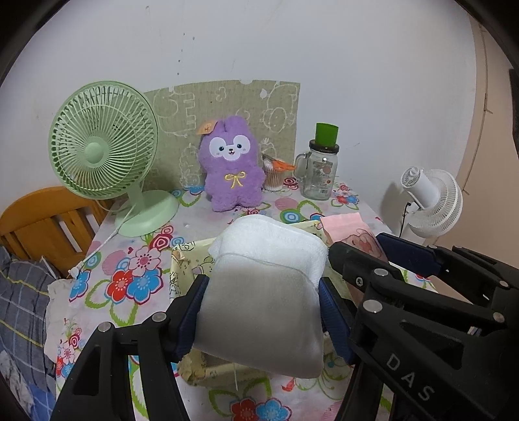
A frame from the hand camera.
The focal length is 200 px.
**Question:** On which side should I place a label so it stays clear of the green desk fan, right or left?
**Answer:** right

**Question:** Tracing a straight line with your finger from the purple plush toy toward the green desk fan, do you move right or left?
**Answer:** left

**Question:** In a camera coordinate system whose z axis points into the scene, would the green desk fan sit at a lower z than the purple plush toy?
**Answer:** yes

